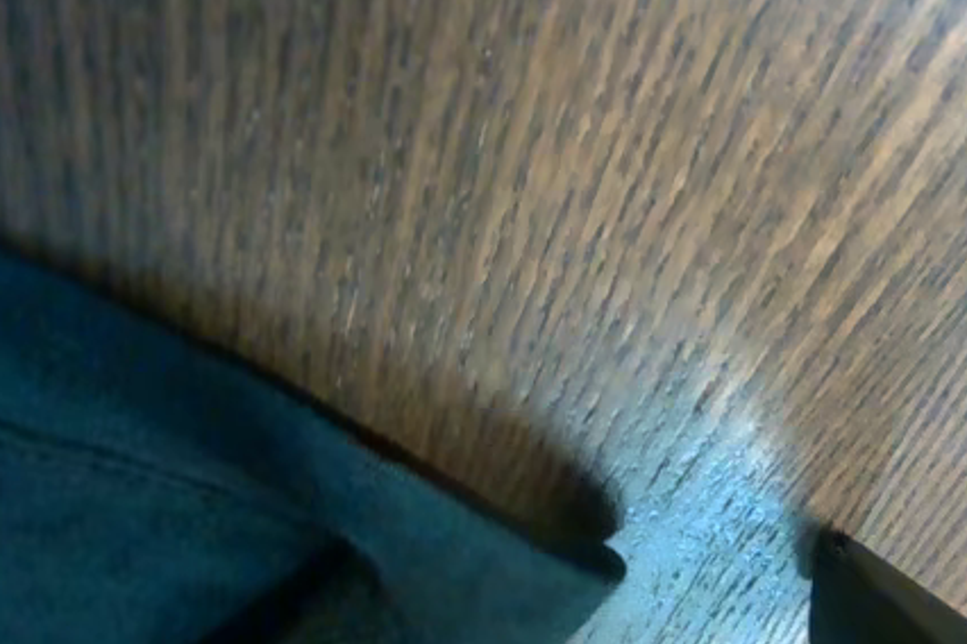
how much to nudge the hand left or right for the dark blue garment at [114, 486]
Answer in centimeters. Roughly is fine. Tell me briefly.
Something like 6 cm to the left.
